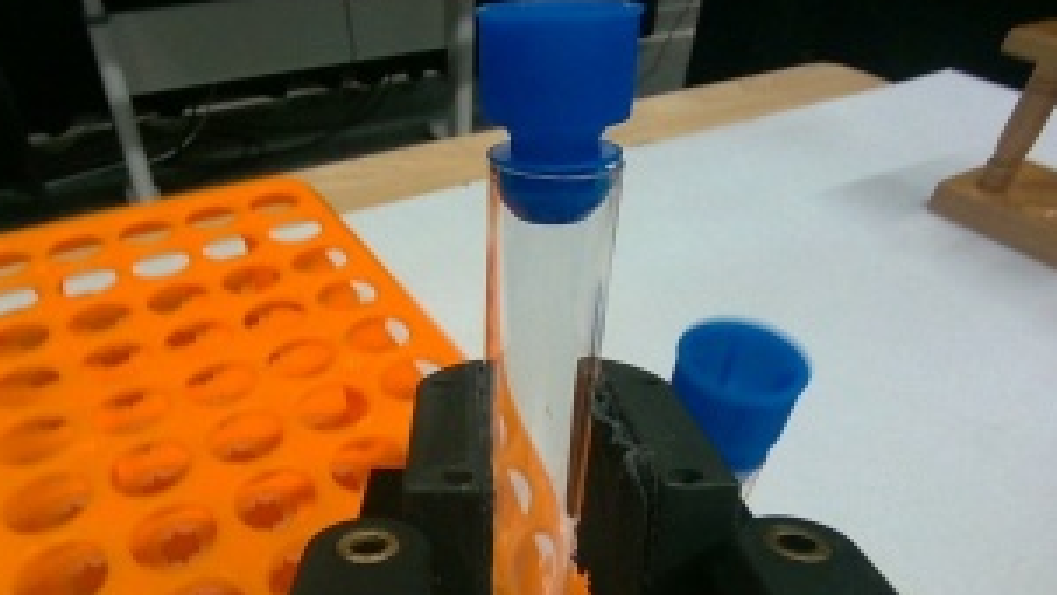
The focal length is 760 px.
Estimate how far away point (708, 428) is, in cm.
9.0
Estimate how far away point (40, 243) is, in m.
0.250
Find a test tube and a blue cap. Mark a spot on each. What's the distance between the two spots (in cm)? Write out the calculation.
Test tube: at (554, 43), depth ≈ 5.8 cm
Blue cap: at (740, 376), depth ≈ 9.4 cm
Gap across the image ≈ 3.6 cm
Depth gap = 9.4 − 5.8 = 3.6 cm
Distance = √(gap across the image² + depth gap²) = √(3.6² + 3.6²) = 5.1 cm
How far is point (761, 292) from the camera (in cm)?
32.2
